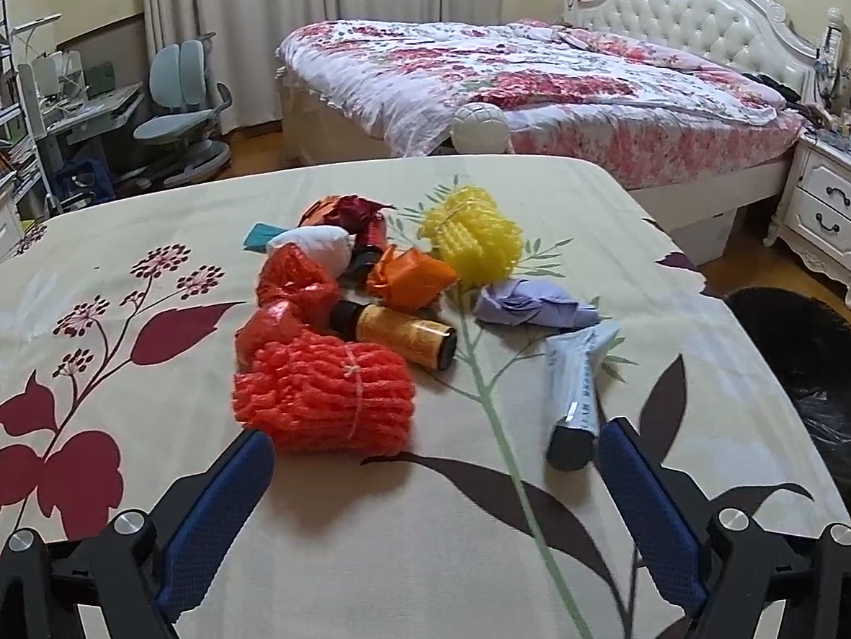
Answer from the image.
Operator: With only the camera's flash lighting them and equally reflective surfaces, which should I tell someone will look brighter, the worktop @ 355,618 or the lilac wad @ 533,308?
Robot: the worktop
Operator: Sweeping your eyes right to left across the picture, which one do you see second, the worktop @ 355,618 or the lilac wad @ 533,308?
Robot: the worktop
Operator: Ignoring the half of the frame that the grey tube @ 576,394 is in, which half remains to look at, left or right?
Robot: left
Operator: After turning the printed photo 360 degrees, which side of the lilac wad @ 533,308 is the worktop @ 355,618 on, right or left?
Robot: left
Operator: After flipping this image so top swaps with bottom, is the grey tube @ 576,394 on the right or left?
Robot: right
